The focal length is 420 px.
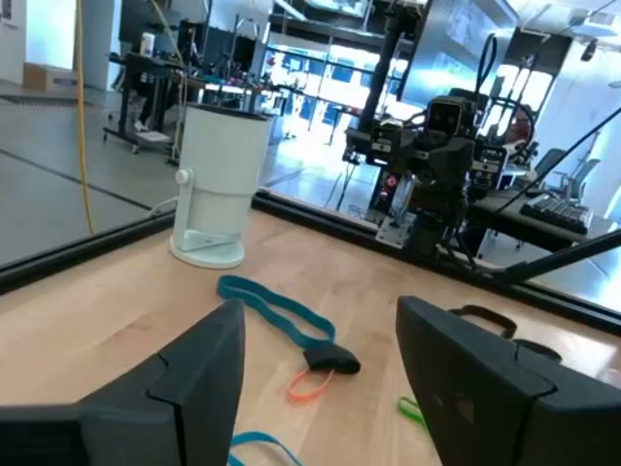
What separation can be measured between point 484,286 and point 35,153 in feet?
11.420

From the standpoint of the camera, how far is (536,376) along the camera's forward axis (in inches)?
2.60

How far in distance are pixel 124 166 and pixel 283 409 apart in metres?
3.625

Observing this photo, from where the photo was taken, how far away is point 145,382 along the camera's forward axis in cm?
6.2

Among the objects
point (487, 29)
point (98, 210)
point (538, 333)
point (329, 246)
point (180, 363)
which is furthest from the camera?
point (98, 210)

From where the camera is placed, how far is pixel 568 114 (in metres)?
3.955

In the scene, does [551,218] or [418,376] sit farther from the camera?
[551,218]

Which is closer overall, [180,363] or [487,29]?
[180,363]

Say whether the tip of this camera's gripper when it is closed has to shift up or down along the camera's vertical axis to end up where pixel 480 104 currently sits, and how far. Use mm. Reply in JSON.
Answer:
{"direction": "up", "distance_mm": 210}

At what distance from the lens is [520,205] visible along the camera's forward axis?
1.256m

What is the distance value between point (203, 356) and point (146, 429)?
25 mm

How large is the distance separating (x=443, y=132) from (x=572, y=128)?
13.435ft

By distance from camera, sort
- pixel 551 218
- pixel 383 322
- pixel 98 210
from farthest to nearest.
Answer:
pixel 98 210, pixel 551 218, pixel 383 322

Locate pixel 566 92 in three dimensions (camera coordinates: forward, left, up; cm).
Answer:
(393.6, -229.8, 126.5)

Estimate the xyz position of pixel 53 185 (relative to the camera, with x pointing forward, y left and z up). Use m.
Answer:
(2.789, 1.791, 0.329)

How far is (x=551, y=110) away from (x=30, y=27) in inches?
213.55

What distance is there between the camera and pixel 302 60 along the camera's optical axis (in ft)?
13.376

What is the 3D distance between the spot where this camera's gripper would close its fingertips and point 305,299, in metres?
0.422

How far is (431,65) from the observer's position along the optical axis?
1331 millimetres

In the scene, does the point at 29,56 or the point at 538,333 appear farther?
the point at 29,56

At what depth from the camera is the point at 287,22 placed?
4.168 m

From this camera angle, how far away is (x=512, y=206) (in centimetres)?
123.6

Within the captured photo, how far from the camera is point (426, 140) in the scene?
1.929ft

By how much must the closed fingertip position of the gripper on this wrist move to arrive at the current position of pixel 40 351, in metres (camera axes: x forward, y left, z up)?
(0.210, 0.220, -0.075)

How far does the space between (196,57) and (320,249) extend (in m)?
3.747

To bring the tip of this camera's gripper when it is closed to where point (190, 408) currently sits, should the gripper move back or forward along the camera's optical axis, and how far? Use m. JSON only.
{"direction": "back", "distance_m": 0.049}

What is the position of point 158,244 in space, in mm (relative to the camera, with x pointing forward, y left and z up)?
(558, 208, -15)
